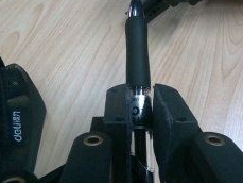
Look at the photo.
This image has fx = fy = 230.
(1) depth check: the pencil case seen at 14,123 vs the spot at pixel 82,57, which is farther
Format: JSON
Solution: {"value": "spot at pixel 82,57"}
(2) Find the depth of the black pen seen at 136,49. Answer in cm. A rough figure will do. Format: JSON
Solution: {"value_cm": 11}
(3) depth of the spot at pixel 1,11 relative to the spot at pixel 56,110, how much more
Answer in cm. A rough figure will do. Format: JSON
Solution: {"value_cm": 7}
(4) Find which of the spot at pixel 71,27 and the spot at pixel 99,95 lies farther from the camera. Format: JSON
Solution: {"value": "spot at pixel 71,27"}
